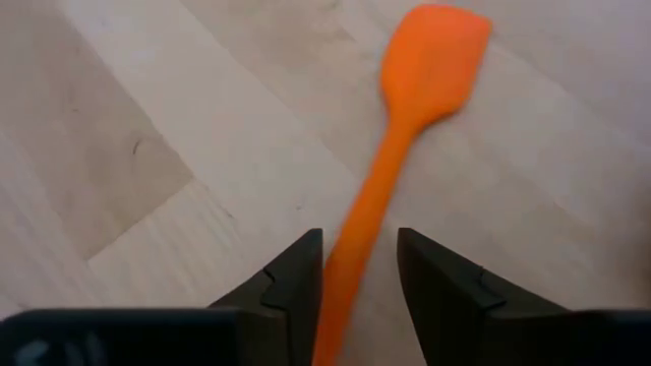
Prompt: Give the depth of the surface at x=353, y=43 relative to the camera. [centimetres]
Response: About 15.2 centimetres from the camera.

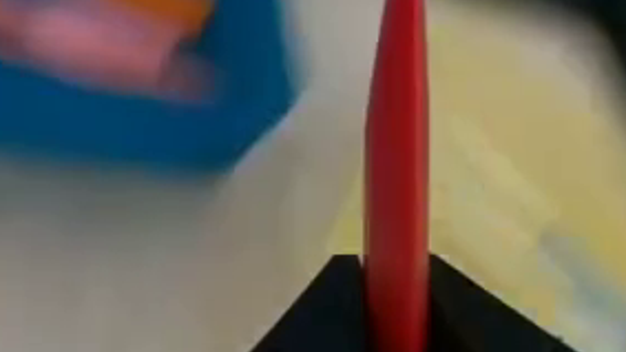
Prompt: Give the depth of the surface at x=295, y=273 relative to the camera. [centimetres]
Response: About 32.5 centimetres from the camera.

